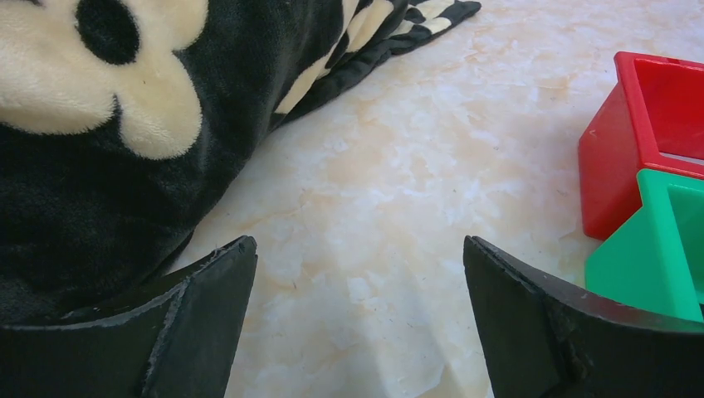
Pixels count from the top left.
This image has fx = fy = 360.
To drag the red plastic bin located at 643,133 away from the centre of the photo, which way should it be pulled, left or right?
Right.
Which half of the frame is the better place to drop a tool that must not touch the part of the bright green plastic bin located at 643,271, right or left?
Left.
